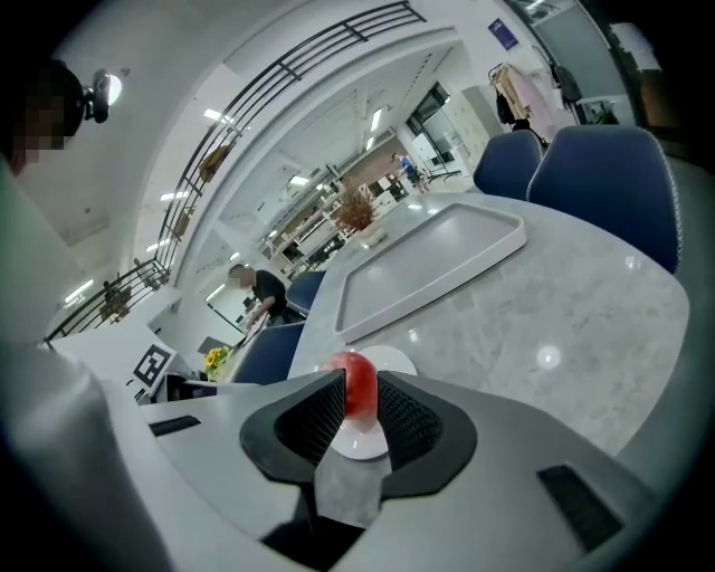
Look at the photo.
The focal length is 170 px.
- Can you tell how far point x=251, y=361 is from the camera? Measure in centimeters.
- 40.7 cm
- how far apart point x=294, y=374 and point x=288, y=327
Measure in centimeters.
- 27.3 cm
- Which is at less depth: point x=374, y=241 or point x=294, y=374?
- Point x=294, y=374
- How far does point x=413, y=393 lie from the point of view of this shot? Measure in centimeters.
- 6.6 cm
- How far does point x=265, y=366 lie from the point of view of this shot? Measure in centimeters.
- 41.0 cm
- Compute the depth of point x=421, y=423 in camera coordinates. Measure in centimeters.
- 5.6 cm
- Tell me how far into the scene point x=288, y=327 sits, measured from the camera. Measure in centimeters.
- 54.9 cm
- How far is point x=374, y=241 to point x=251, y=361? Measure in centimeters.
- 52.4 cm
